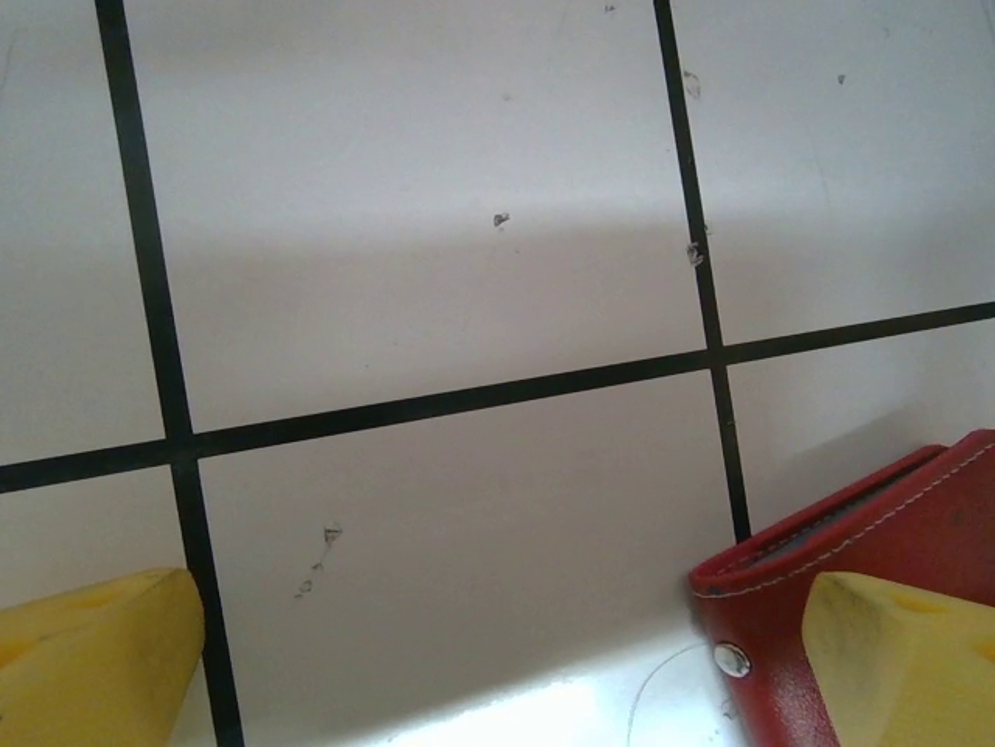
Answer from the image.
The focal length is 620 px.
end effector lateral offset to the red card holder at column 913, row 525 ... Right by 0.079 meters.
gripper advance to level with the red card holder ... 0.024 meters.
